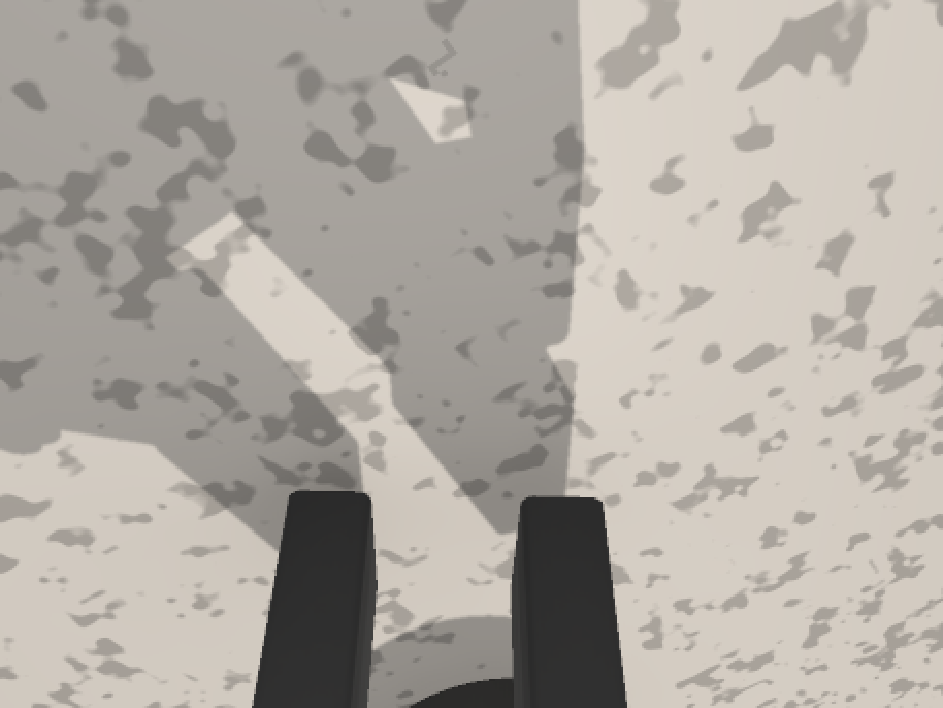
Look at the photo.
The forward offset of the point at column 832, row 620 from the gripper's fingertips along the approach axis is 1.4 centimetres.
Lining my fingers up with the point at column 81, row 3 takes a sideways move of 3.2 centimetres to the left.
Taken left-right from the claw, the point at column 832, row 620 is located 7.0 centimetres to the right.
